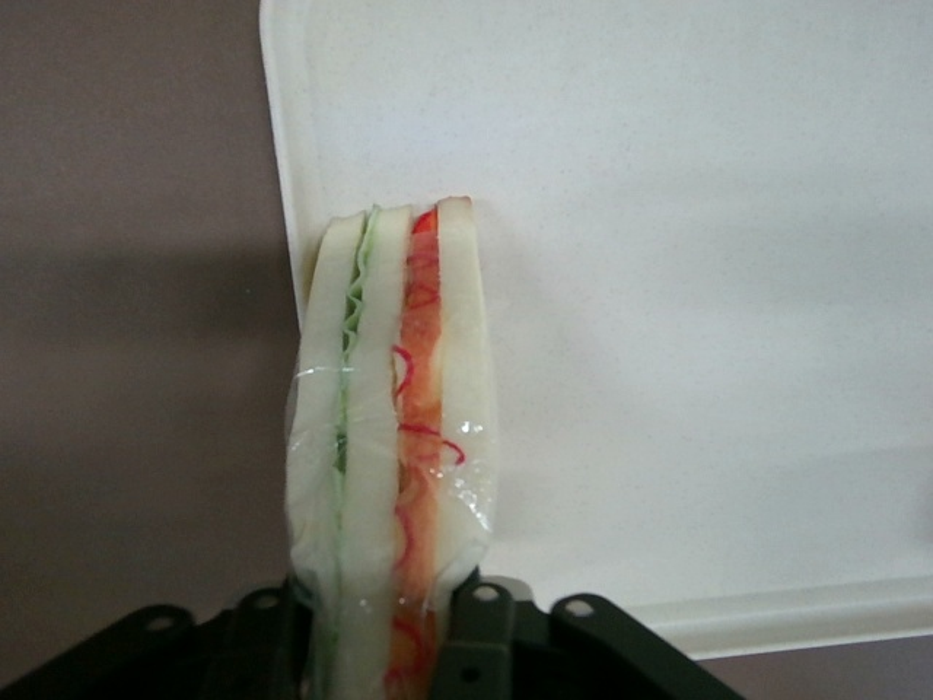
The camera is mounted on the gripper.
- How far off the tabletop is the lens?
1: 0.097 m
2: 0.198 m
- 2
